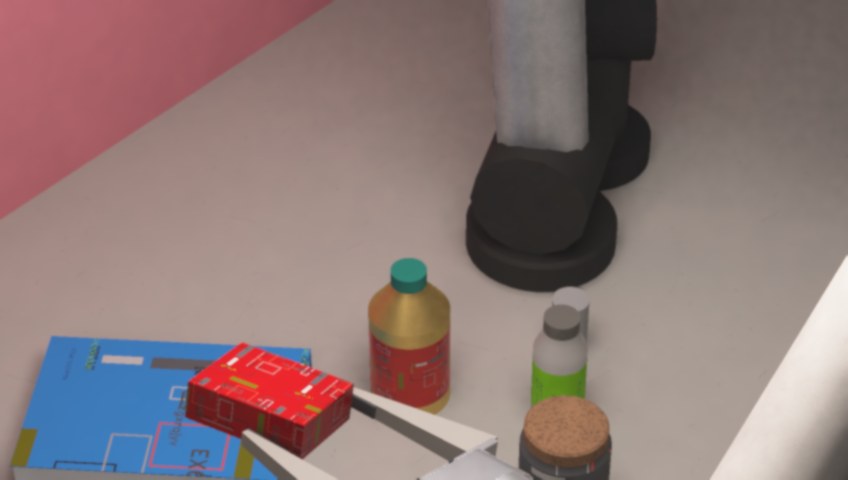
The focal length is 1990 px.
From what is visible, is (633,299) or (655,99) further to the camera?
(655,99)

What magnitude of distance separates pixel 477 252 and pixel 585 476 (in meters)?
0.35

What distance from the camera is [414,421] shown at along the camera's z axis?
129.1 cm

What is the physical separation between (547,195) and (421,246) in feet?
0.55

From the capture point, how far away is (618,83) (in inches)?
73.58

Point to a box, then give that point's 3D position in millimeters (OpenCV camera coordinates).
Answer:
(269,399), at (-99, 102, 1276)

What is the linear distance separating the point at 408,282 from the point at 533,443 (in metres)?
0.18

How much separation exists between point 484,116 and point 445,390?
41.4 centimetres

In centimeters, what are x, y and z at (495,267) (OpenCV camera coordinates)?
(6.5, 2.5, 180.2)

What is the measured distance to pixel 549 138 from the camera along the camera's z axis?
5.663 ft

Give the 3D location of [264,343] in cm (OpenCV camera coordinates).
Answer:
(-14.1, 9.1, 175.7)

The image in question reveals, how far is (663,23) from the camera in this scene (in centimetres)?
213.5

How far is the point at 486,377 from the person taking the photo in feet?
5.65

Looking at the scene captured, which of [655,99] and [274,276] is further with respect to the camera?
[655,99]

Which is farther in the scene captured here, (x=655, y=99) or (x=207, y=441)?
(x=655, y=99)

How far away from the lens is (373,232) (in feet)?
6.14

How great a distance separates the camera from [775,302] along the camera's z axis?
1.79 m

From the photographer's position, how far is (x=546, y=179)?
5.674 ft
